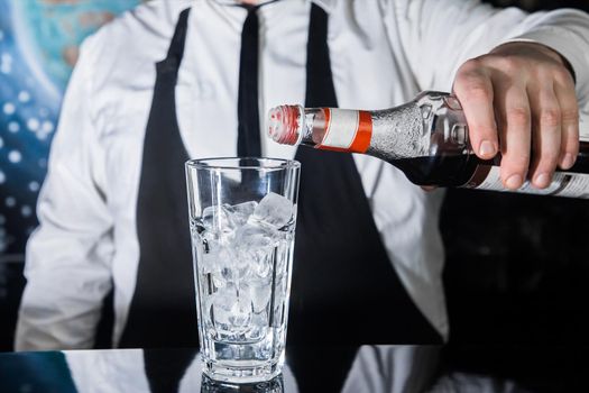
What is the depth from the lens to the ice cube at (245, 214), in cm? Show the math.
Edge pixels: (232, 206), (256, 206)
Physical size parallel to the image plane ≈ 2.1 cm
Size in pixels = 256 - 232 = 24 px
Focal length ≈ 740 px
Depth = focal length × physical size / size in pixels = 740 × 2.1 / 24 = 64.8 cm
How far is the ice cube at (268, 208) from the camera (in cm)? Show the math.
Edge pixels: (256, 205), (290, 220)
Physical size parallel to the image plane ≈ 3.3 cm
Size in pixels = √((290 - 256)² + (220 - 205)²) = 37 px
Depth = focal length × physical size / size in pixels = 740 × 3.3 / 37 = 66.0 cm
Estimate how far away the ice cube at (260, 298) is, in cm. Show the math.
Edge pixels: (260, 282), (260, 311)
Physical size parallel to the image plane ≈ 2.7 cm
Size in pixels = 311 - 282 = 29 px
Depth = focal length × physical size / size in pixels = 740 × 2.7 / 29 = 68.9 cm
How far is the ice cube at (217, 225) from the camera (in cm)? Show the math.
Edge pixels: (221, 204), (221, 241)
Physical size parallel to the image plane ≈ 3.3 cm
Size in pixels = 241 - 204 = 37 px
Depth = focal length × physical size / size in pixels = 740 × 3.3 / 37 = 66.0 cm
